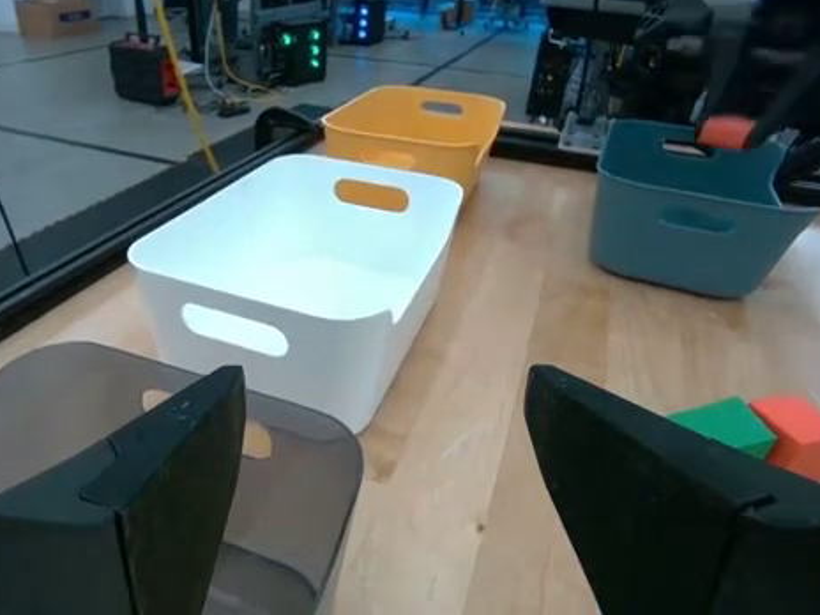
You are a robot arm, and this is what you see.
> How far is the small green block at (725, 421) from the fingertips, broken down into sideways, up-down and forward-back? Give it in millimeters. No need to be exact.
It needs 183 millimeters to the right, 95 millimeters down and 147 millimeters forward.
